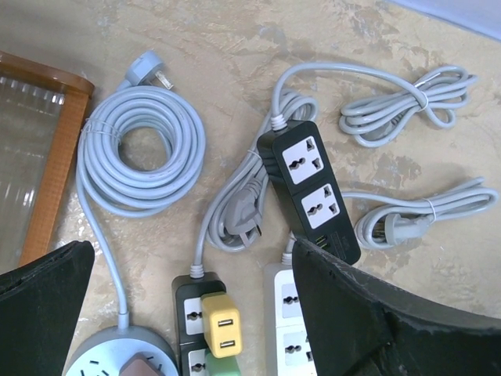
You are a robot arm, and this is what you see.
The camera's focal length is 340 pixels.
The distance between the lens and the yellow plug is 10.7 inches.
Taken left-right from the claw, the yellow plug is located 0.7 inches to the right.
